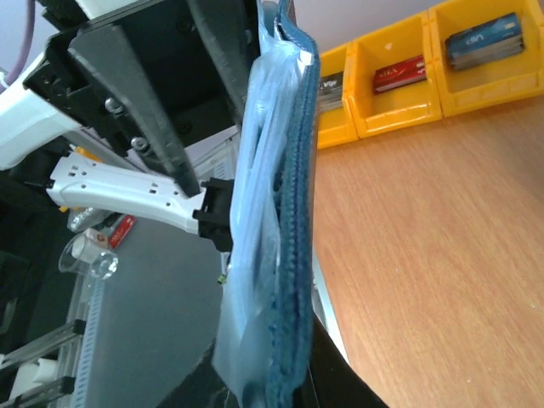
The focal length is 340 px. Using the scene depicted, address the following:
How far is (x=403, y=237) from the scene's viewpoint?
1.416ft

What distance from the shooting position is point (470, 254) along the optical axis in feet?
1.241

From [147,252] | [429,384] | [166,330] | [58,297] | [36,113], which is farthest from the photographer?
[58,297]

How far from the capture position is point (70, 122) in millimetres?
297

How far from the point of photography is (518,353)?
0.314 metres

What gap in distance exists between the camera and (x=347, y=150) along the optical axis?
559mm

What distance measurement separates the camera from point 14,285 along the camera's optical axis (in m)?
3.189

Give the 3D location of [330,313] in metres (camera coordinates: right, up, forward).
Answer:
(0.079, -0.146, 0.437)

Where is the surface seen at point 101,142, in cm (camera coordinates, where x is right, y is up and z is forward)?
(-35.6, 12.5, 70.3)

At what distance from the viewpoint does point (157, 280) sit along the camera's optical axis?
66.3cm

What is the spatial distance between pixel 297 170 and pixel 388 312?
0.380m

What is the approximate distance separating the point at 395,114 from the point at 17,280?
3898 millimetres

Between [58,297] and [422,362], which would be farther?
[58,297]

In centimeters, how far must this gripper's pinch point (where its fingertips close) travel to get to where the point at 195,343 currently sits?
49.0

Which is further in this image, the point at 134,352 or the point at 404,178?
the point at 134,352

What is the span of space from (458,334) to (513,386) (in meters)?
0.059

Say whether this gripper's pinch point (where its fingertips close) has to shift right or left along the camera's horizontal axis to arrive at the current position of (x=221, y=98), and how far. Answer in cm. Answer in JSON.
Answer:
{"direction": "left", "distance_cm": 2.6}

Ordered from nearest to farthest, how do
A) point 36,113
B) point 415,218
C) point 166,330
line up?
point 36,113
point 415,218
point 166,330

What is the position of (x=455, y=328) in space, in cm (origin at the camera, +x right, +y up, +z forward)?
(19.7, -13.5, 35.1)

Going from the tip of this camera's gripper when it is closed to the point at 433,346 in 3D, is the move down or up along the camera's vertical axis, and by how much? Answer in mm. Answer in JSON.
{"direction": "down", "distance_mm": 121}

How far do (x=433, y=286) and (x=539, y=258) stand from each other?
0.105 metres

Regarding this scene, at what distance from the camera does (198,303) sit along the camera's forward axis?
570 mm

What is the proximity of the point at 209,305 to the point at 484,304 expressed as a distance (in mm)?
391

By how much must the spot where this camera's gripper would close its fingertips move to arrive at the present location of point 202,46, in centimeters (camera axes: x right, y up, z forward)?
(-3.1, 10.5, 5.8)

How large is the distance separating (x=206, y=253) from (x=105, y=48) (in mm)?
523

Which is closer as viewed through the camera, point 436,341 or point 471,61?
point 436,341

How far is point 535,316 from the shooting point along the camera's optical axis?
0.320 m
